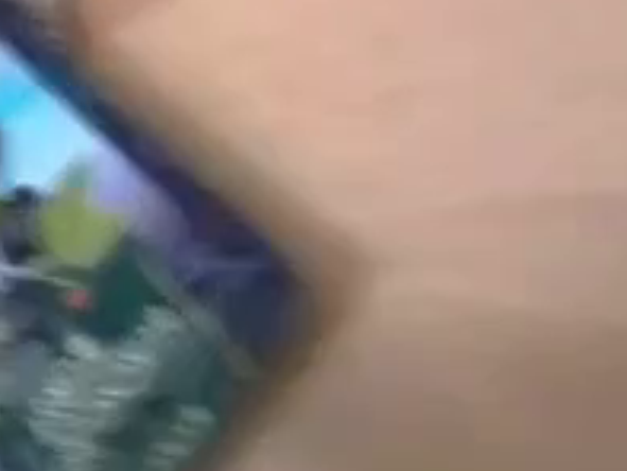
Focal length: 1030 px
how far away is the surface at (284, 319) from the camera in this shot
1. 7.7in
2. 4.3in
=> 2
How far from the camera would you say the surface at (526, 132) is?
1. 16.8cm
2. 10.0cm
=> 2
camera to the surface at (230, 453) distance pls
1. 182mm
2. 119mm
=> 2
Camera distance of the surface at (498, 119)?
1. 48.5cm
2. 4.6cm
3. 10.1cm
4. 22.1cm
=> 3
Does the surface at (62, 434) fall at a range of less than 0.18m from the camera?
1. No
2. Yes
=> 2
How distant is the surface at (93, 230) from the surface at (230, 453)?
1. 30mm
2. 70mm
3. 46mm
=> 1
